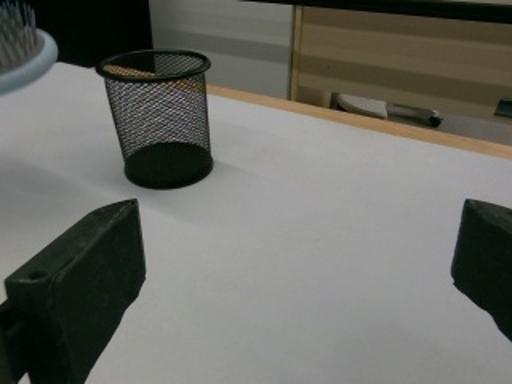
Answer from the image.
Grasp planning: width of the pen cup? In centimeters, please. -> Around 7.4 cm
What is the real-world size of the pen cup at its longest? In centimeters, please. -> Around 12.7 cm
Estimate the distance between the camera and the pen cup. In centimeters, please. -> Around 24.7 cm
